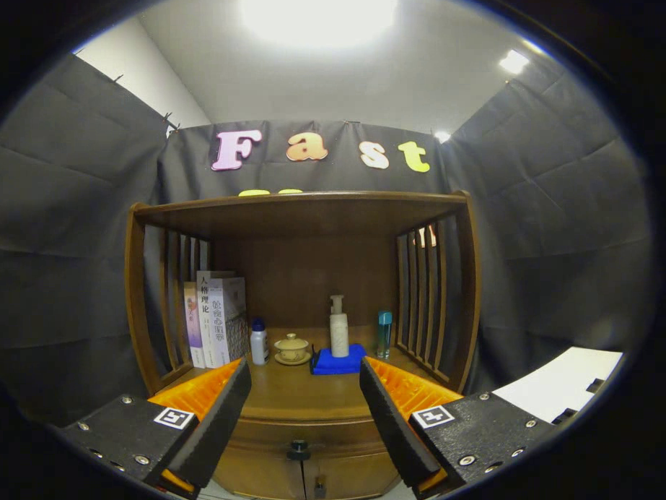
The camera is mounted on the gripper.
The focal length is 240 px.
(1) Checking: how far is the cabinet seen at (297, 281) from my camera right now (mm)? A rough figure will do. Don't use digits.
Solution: six hundred forty-four millimetres
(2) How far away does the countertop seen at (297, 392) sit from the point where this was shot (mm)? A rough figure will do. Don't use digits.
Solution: three hundred seventy millimetres
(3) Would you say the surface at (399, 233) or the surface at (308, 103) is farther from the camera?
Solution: the surface at (308, 103)
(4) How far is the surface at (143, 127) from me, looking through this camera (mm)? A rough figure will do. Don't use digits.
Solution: eight hundred thirty-seven millimetres
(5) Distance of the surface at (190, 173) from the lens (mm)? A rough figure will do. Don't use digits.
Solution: one thousand fifty-eight millimetres
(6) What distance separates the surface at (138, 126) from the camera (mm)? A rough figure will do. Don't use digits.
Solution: seven hundred ninety-three millimetres
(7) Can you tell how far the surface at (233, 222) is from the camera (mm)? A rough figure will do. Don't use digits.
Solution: four hundred twelve millimetres
